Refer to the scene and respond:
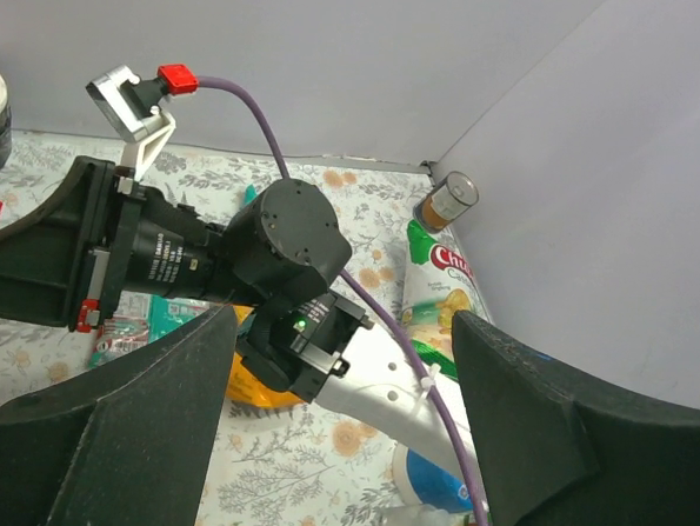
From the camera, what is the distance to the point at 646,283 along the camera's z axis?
2.310 feet

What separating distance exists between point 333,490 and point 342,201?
47.2 cm

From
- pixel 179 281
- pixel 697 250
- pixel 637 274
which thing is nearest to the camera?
pixel 179 281

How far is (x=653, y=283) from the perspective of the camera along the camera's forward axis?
0.696 meters

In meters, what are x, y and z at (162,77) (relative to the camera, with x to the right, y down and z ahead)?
(-0.112, -0.111, 0.273)

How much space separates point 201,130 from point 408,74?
34.6 centimetres

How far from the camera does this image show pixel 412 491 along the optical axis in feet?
1.986

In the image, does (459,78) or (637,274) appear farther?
(459,78)

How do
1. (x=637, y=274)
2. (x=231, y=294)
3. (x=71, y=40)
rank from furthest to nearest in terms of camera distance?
(x=637, y=274) > (x=71, y=40) > (x=231, y=294)

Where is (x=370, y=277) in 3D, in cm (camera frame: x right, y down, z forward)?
(3.4, 2.4, 78.6)

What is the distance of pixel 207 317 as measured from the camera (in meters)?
0.133

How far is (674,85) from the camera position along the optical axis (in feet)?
2.170

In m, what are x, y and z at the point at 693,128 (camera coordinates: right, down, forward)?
(0.483, -0.189, 0.645)

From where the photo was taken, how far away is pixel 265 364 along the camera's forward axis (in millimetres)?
323

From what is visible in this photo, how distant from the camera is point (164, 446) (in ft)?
0.308

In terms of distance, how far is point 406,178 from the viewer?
3.157ft

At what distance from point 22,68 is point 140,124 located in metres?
0.401

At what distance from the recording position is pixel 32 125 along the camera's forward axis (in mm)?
606

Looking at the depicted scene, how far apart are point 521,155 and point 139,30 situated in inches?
26.18

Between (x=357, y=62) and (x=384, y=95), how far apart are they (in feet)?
0.330

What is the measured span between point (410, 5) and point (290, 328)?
0.523 meters

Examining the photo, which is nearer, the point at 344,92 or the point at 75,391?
the point at 75,391

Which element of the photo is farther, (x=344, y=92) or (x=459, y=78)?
(x=459, y=78)
